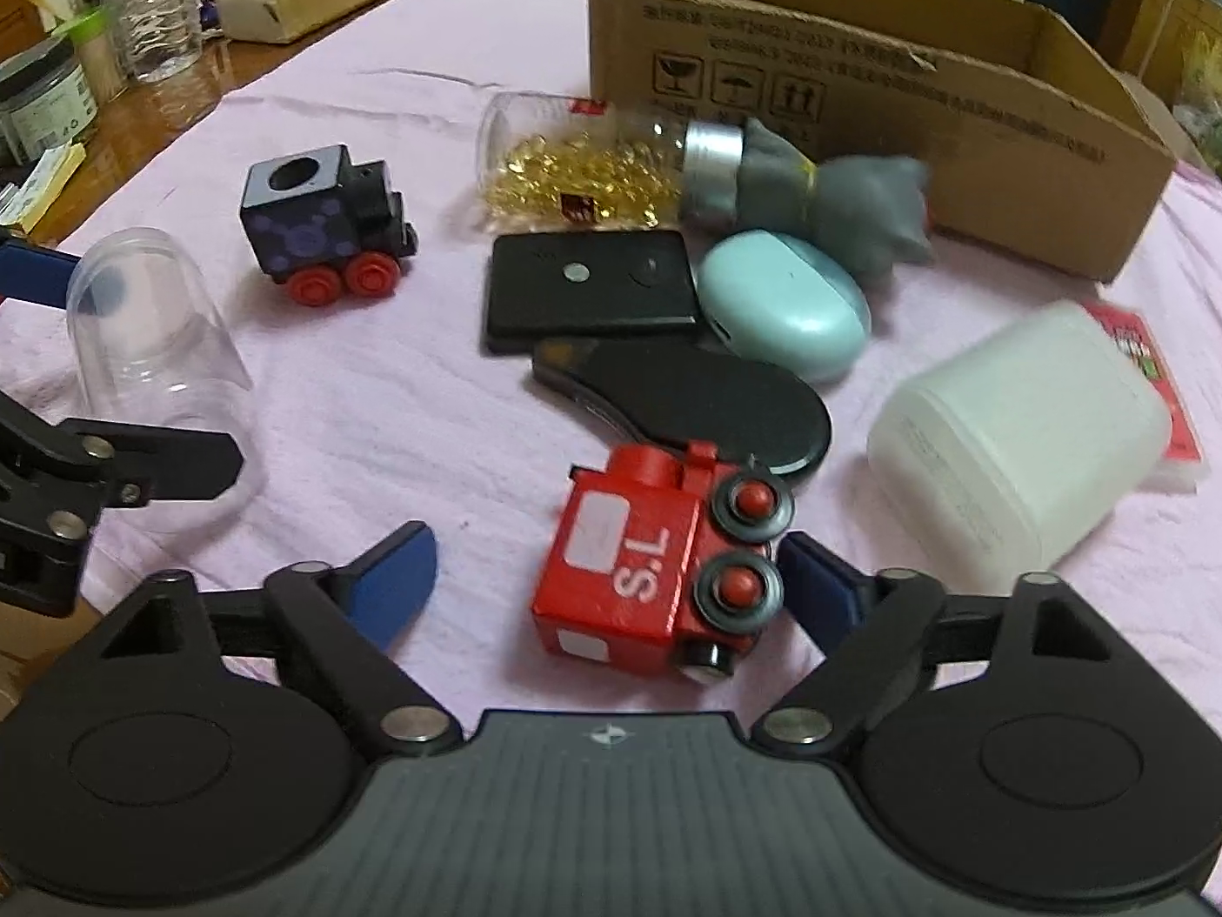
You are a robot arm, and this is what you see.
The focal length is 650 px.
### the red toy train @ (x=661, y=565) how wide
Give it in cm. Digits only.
5

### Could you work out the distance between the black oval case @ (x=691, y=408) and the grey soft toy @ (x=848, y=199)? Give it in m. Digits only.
0.09

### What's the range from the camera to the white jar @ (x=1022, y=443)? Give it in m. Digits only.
0.13

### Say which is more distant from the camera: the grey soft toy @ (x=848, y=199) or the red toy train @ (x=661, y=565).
grey soft toy

